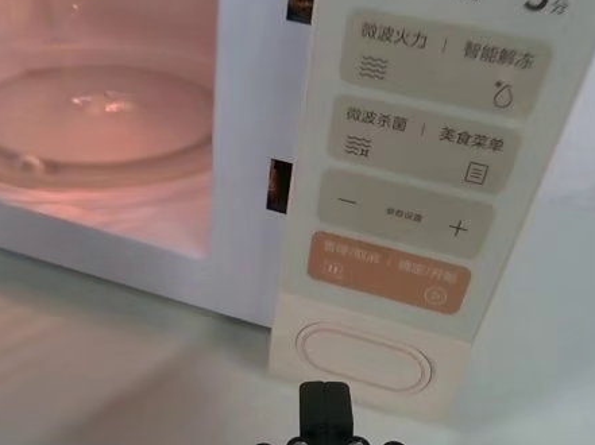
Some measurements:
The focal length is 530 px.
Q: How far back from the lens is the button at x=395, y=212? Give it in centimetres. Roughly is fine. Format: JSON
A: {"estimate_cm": 18}
